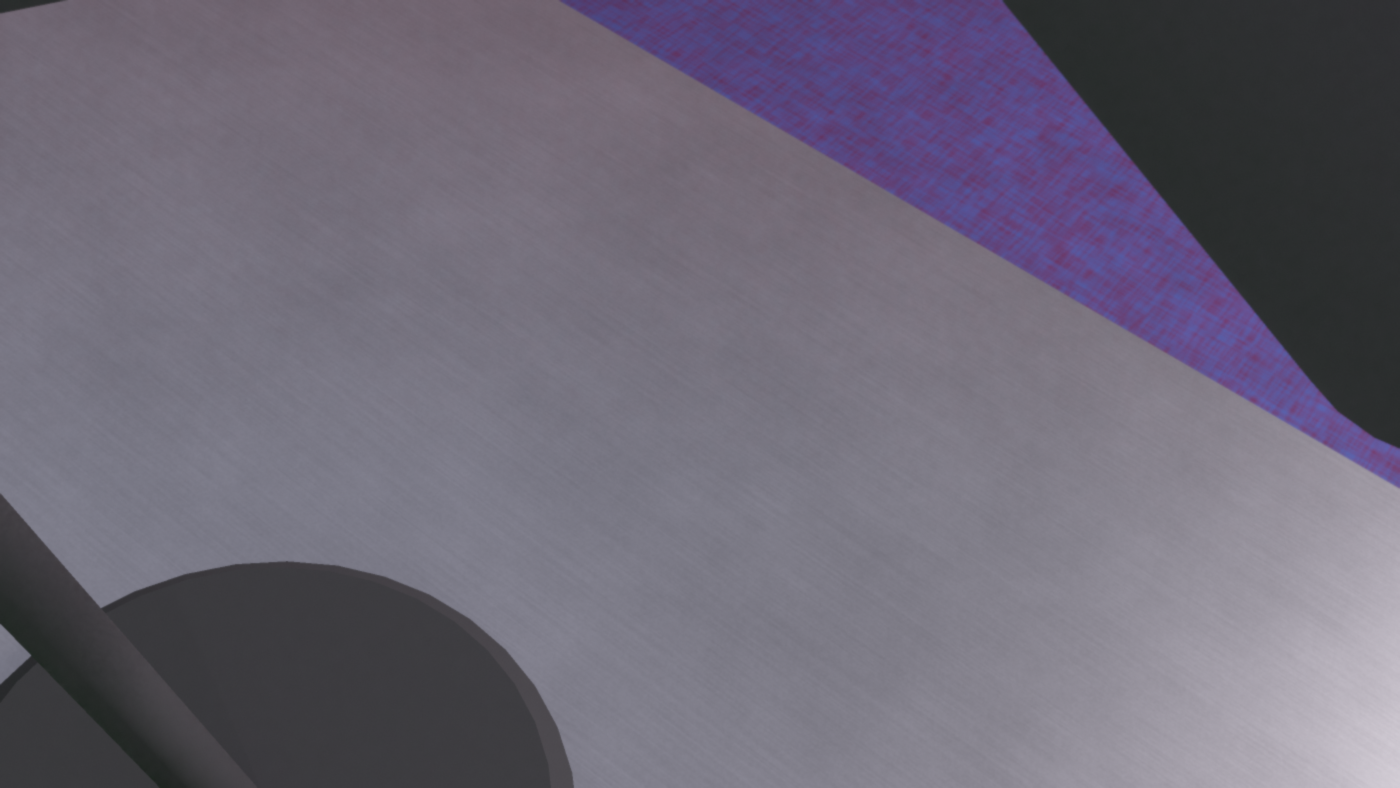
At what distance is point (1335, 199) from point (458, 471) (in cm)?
25.2

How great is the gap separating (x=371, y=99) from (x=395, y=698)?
204mm

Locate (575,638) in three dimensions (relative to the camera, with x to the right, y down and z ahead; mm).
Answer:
(-27, 53, 356)

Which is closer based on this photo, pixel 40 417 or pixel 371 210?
pixel 40 417

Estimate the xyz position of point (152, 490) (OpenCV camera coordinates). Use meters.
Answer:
(-0.122, 0.022, 0.367)

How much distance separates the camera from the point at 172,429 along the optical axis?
379 mm

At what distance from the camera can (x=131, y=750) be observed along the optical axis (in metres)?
0.271

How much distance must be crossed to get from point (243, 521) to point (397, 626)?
0.055 m

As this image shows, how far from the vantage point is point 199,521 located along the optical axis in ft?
1.193

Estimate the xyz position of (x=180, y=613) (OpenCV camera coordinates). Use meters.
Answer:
(-0.103, 0.044, 0.327)

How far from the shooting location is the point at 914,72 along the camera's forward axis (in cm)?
186.3

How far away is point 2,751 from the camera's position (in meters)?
0.304

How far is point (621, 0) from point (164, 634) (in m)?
1.634

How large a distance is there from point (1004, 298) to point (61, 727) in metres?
0.258

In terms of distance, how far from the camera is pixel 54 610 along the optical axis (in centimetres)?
24.2

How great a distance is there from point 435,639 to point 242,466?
0.075 meters

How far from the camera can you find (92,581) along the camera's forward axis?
350 millimetres

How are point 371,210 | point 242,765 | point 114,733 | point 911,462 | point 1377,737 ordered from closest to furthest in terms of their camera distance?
point 114,733 → point 242,765 → point 1377,737 → point 911,462 → point 371,210

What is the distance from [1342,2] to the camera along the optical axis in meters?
0.148

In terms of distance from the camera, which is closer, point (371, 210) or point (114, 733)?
point (114, 733)

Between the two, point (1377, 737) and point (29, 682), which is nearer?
point (29, 682)

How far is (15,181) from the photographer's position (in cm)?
42.5

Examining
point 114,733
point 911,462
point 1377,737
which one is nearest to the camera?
point 114,733
